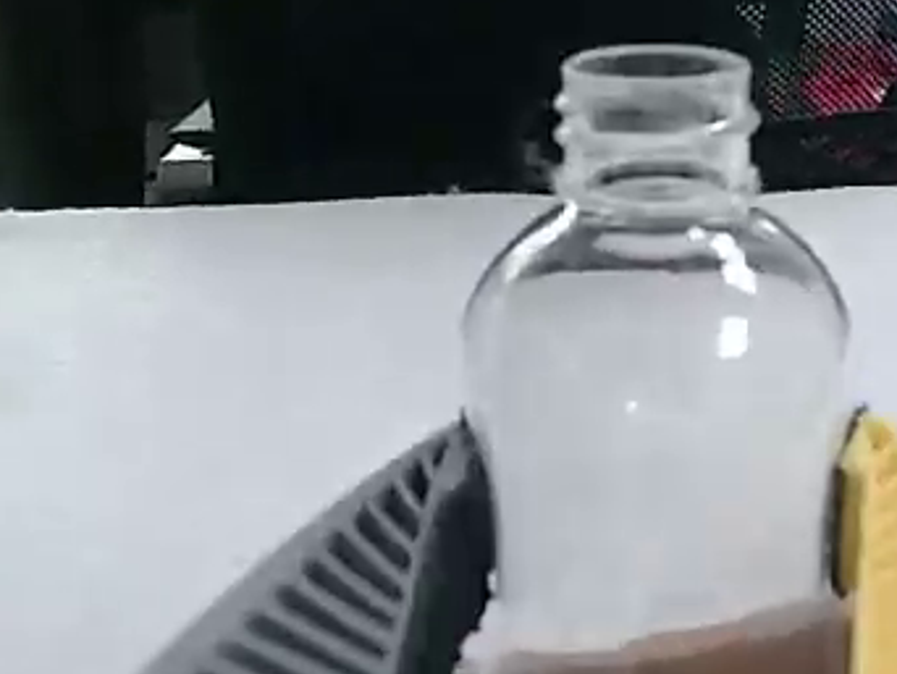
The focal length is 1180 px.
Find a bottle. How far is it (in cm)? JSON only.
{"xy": [654, 337], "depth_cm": 11.2}
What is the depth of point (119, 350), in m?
0.32
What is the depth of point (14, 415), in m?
0.29
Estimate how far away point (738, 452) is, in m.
0.11
